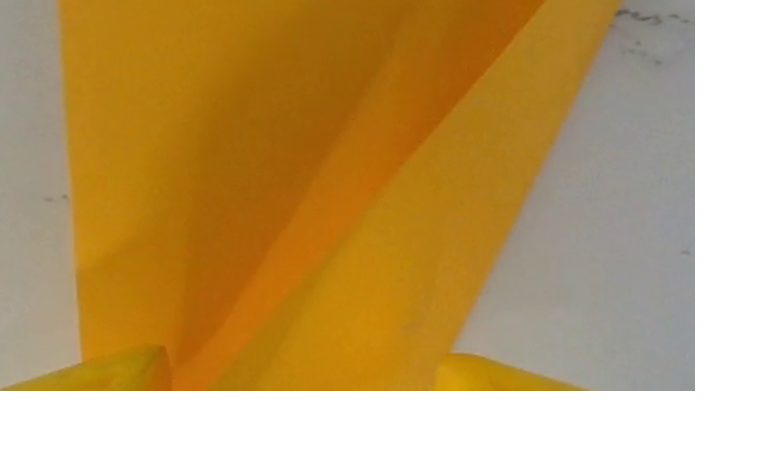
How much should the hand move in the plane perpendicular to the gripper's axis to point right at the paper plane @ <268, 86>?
The move is 0.006 m to the left and 0.036 m up.
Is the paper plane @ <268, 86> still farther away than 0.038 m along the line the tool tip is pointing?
No.
